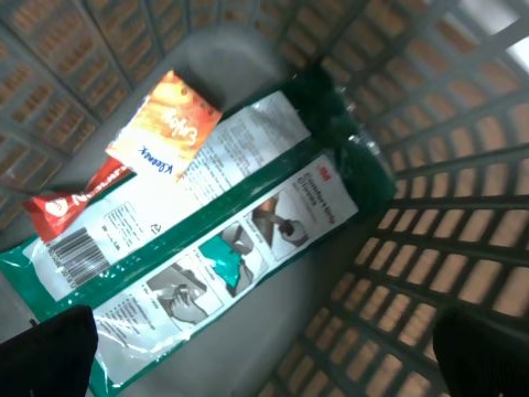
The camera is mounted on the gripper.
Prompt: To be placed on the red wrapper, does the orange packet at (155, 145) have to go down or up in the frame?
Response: down

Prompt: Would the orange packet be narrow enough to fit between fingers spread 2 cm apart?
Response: no

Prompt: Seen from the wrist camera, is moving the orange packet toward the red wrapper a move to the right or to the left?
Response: left

